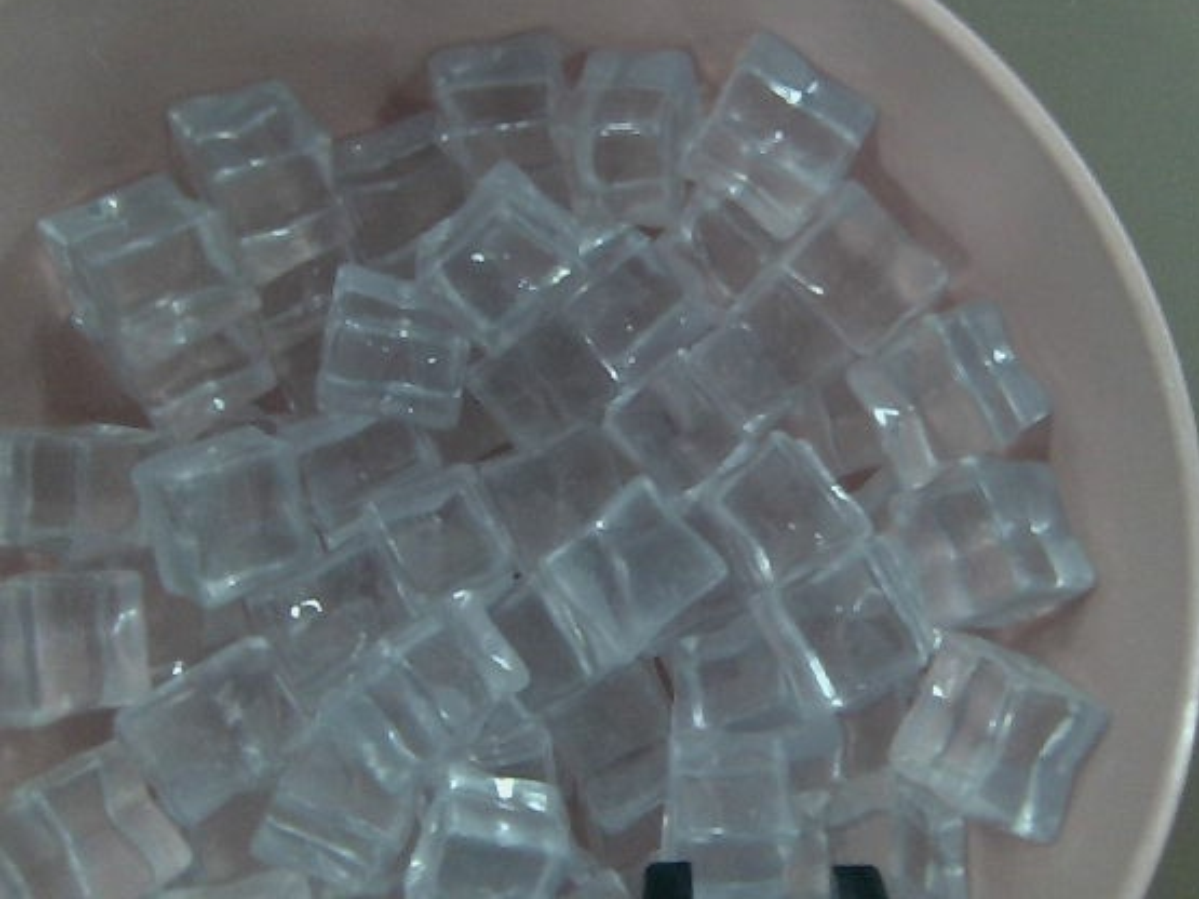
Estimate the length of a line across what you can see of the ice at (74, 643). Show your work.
Real span: about 2.4 cm
Edge pixels: (74, 573), (74, 712)
Apparent span = 712 - 573 = 139 px
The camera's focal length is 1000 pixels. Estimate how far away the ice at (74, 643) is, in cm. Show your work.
Distance from the camera = focal length * real span / apparent span = 1000 * 2.4 / 139 = 17.3 cm
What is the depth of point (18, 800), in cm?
16.6
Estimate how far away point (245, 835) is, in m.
0.170
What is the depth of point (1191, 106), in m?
0.256
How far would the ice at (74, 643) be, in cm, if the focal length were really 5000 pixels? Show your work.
Distance from the camera = focal length * real span / apparent span = 5000 * 2.4 / 139 = 86.3 cm
